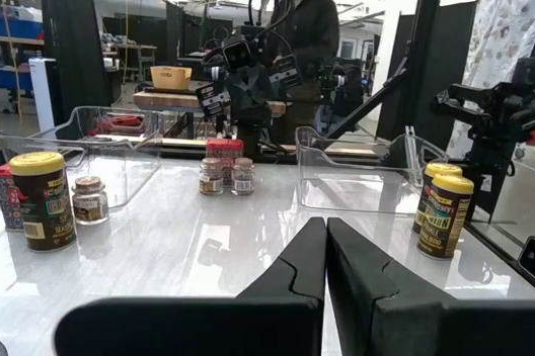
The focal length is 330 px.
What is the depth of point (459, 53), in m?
2.544
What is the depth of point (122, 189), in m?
0.528
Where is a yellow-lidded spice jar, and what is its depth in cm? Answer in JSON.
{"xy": [37, 170], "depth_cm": 35.0}
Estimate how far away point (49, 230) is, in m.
0.375
